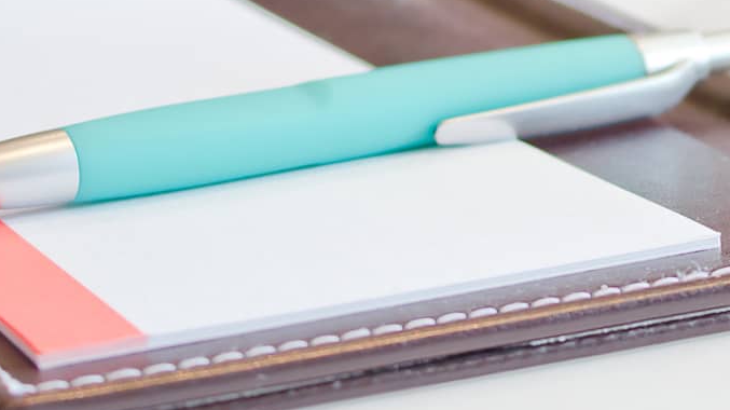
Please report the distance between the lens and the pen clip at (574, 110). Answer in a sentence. From the lens, the pen clip at (574, 110) is about 47.7 cm away.
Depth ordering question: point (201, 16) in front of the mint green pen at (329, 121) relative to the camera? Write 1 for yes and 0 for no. 0
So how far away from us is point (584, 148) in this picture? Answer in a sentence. From the viewpoint of this photo, point (584, 148) is 47.4 cm away.
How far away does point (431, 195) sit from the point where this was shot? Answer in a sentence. Point (431, 195) is at a depth of 45.0 cm.
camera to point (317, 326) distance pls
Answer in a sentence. The depth of point (317, 326) is 41.2 cm.
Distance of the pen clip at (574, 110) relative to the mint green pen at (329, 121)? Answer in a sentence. The straight-line distance between the mint green pen at (329, 121) and the pen clip at (574, 110) is 4.4 cm.
